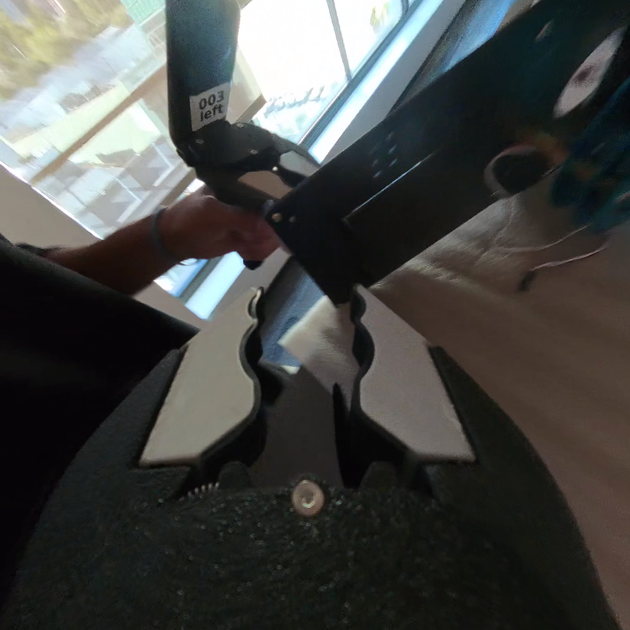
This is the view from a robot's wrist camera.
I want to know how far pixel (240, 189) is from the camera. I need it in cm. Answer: 20.2
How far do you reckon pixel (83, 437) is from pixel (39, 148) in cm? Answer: 148.7
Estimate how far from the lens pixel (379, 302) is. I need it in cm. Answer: 11.7
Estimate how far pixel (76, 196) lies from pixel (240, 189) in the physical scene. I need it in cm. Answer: 146.6
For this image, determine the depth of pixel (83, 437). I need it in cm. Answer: 18.7
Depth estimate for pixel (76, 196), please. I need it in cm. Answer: 121.6
